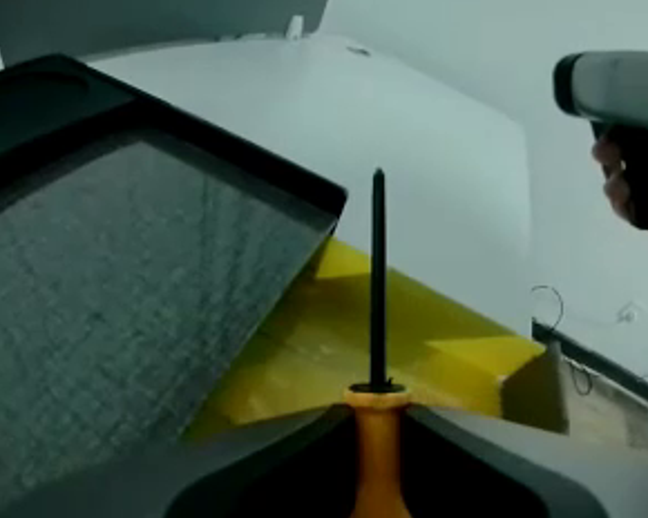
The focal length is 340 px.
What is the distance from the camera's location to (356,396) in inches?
4.19

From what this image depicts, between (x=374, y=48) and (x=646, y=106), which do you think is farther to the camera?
(x=374, y=48)

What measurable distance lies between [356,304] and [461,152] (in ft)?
1.24

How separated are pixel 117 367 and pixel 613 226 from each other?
3.969 ft

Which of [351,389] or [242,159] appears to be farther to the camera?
[242,159]

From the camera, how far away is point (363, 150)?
377mm

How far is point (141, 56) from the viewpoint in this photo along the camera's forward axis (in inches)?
16.18

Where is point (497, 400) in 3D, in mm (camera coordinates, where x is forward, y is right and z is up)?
(188, 107, -92)

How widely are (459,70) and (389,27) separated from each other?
226 millimetres

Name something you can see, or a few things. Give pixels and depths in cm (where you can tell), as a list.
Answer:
- black tray (41, 298)
- yellow container (441, 351): 20.2 cm

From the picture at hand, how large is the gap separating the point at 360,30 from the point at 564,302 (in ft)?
3.83

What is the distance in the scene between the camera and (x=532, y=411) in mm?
156

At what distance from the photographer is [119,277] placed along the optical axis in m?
0.12

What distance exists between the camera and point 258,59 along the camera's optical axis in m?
0.51

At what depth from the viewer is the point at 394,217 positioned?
30.0cm

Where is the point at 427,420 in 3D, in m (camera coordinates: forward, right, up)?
(0.090, 0.029, -0.048)

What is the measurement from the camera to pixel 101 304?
115 mm

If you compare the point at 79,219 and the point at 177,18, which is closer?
the point at 79,219
